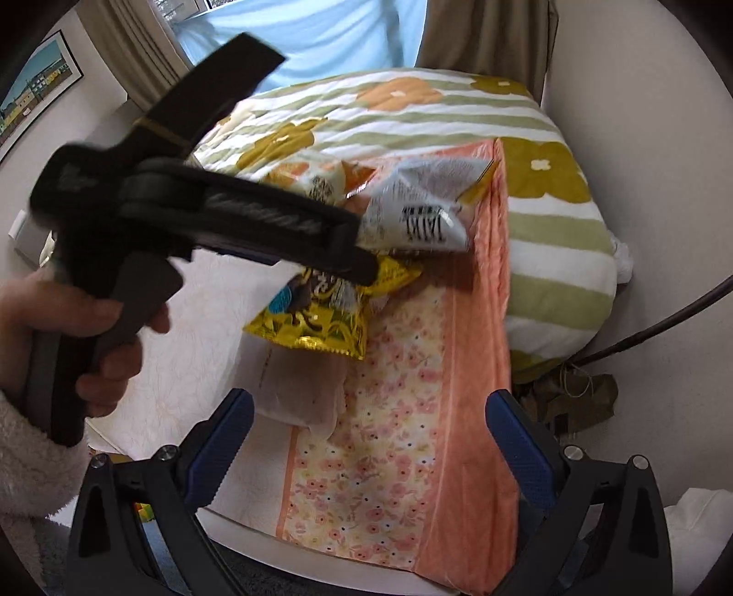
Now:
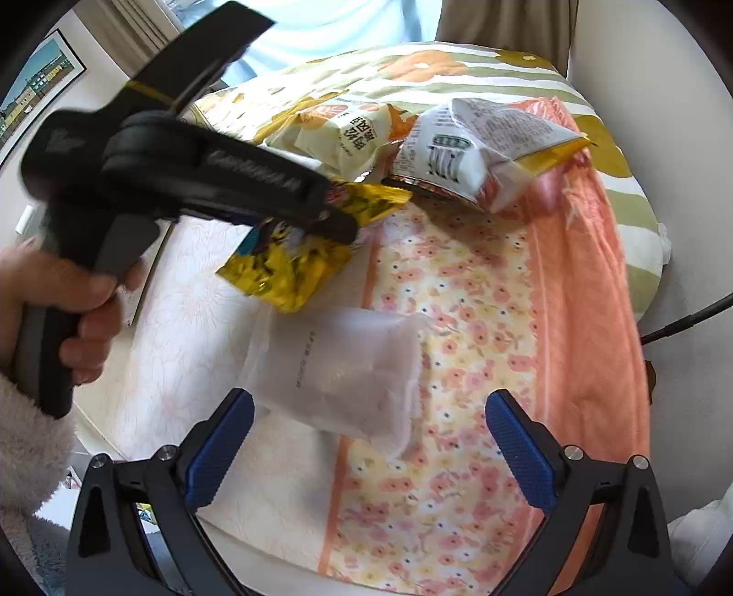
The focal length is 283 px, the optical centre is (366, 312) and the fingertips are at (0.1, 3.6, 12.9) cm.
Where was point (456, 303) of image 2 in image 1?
[380, 330]
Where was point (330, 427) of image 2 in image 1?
[283, 420]
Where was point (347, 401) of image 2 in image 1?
[294, 400]
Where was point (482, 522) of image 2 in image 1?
[398, 499]
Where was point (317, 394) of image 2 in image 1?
[273, 394]
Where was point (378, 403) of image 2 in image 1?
[313, 401]
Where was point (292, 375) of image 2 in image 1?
[256, 380]
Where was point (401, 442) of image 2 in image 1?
[331, 431]
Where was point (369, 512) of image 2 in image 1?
[312, 486]
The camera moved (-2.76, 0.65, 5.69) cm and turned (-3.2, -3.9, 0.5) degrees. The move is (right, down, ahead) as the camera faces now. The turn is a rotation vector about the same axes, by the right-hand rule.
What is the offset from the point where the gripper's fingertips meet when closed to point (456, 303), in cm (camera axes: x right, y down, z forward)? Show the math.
Same point in image 1: (380, 330)
Lens distortion: small
With the camera's turn undone = (380, 330) rotated by (3.2, 3.9, -0.5) degrees = (399, 314)
Shift in x = 399 - 456 = -57 px
Pixels from centre = 399 - 366 = 33 px
Depth = (focal length · move right - pixels from centre · move ahead) / shift = (283 · (-2.76) - 33 · 5.69) / (-57) = (-781.08 - 187.77) / (-57) = -968.85 / (-57) = 17.0 cm
Right of the camera ≈ 5.6 cm
Down from the camera ≈ -0.6 cm
From the fingertips = (right, down, depth) - fingertips = (5.6, -0.6, 17.0) - (0.1, 3.6, 12.9) = (5.5, -4.2, 4.1) cm
Between the fingers? no
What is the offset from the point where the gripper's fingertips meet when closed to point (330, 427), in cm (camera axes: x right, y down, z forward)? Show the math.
Same point in image 1: (283, 420)
Lens distortion: too large to triangulate
Estimated depth ≈ 13.8 cm
Right of the camera ≈ -1.9 cm
Down from the camera ≈ 6.0 cm
From the fingertips = (right, down, depth) - fingertips = (-1.9, 6.0, 13.8) - (0.1, 3.6, 12.9) = (-2.0, 2.4, 0.9) cm
Between the fingers? no
